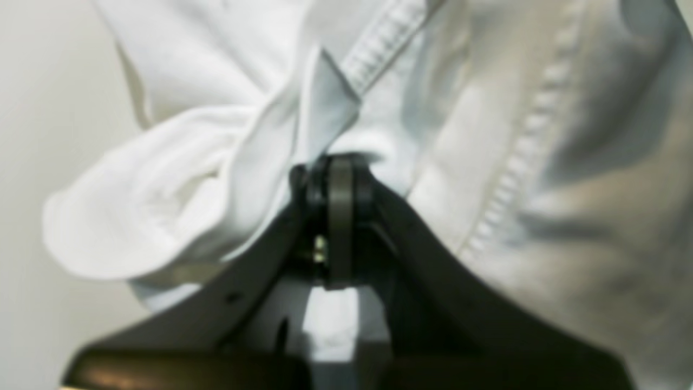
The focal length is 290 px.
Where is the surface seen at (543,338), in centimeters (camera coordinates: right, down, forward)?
(4.4, 3.2, 6.6)

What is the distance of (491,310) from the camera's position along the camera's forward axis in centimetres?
7.3

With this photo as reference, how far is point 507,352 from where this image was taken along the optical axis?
0.062 m

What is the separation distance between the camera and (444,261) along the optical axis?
89 mm

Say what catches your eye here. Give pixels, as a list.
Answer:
- ribbed band (379, 44)
- t-shirt (178, 179)

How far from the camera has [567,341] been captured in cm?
6.5

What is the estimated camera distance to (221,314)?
0.071 metres

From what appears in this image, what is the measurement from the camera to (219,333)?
66 millimetres

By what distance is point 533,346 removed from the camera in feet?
0.208

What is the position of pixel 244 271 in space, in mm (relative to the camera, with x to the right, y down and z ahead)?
(-31, 23, 87)

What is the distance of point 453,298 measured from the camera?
7.7 centimetres
